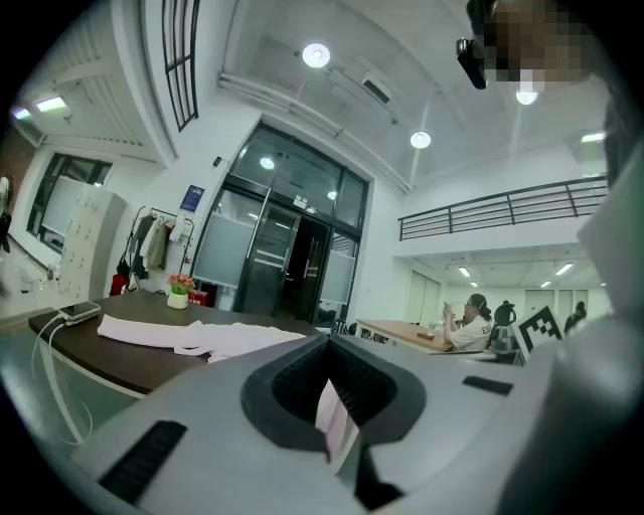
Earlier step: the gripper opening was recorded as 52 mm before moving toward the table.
[request] quick check: the spot at [427, 238] or the point at [201, 336] closer to cam?
[reply] the point at [201, 336]
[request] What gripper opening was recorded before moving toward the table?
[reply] The recorded gripper opening was 52 mm.
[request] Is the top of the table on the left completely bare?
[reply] No, there are things on it.
[request] What's the distance to the spot at [317, 320] from the camera position?
[reply] 3.47 m
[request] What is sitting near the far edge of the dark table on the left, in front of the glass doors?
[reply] A small pot of flowers
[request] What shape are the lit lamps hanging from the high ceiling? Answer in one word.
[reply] Round
